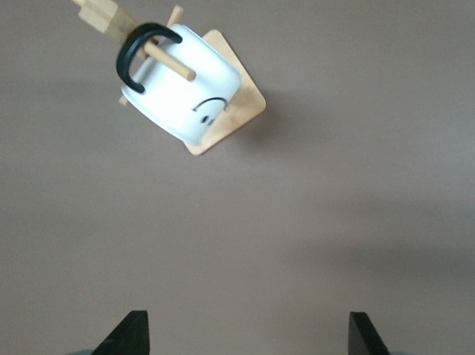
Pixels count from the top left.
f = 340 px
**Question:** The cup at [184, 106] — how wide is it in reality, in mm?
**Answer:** 100 millimeters

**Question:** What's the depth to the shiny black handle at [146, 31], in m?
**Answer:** 0.280 meters

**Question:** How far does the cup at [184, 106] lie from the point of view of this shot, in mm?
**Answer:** 316 millimeters

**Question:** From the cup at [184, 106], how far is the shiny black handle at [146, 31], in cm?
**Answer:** 6.8 centimeters

